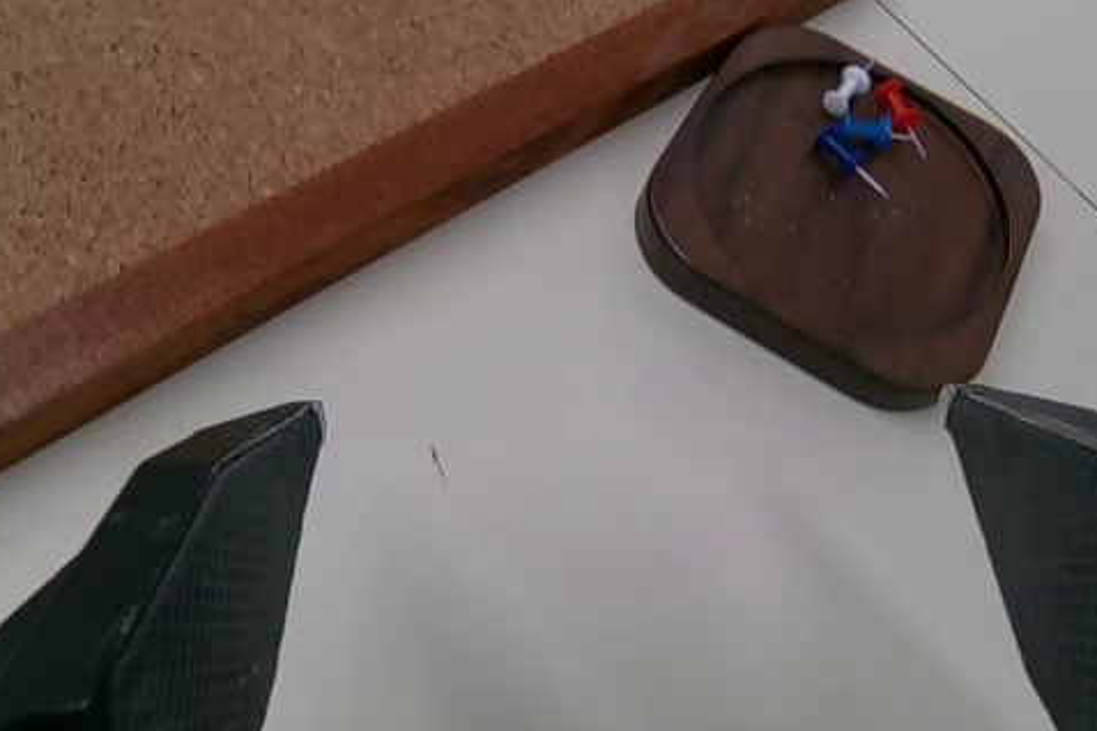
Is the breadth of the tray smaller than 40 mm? Nope
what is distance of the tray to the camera The depth is 215 mm.
